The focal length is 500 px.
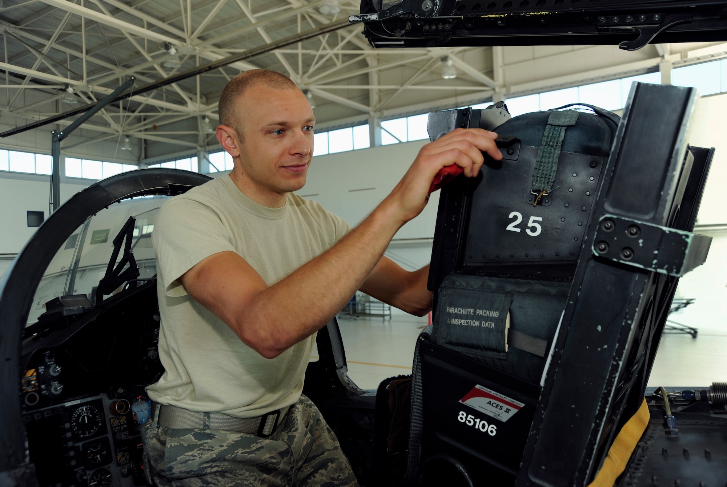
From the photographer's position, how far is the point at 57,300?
2.35m

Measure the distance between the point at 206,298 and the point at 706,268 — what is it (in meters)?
11.4

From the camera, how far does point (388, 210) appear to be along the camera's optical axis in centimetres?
121

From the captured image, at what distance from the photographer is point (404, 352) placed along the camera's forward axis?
858cm

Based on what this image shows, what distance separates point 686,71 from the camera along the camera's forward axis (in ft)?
35.8

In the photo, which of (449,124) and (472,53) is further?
(472,53)

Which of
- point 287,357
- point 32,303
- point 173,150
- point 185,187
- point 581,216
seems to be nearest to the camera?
point 581,216

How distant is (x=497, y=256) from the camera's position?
1292 millimetres

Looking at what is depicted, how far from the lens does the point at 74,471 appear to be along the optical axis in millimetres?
2256

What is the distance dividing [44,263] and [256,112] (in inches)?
49.6

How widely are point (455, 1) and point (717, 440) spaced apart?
4.20 feet

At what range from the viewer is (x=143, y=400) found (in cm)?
253

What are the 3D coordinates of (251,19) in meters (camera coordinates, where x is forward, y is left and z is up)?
(10.41, 2.31, 4.62)

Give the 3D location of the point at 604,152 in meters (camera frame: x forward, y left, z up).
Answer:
(1.17, -0.56, 0.21)

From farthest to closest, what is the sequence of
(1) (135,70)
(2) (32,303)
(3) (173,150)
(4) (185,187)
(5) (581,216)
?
(3) (173,150) → (1) (135,70) → (4) (185,187) → (2) (32,303) → (5) (581,216)

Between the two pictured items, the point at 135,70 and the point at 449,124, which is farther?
the point at 135,70

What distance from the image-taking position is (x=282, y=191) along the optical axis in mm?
1693

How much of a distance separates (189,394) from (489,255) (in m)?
1.02

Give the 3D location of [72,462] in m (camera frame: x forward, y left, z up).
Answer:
(2.26, 1.30, -0.98)

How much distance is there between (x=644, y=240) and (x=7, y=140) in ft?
70.0

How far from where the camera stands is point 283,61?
1193cm

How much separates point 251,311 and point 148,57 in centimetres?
1317
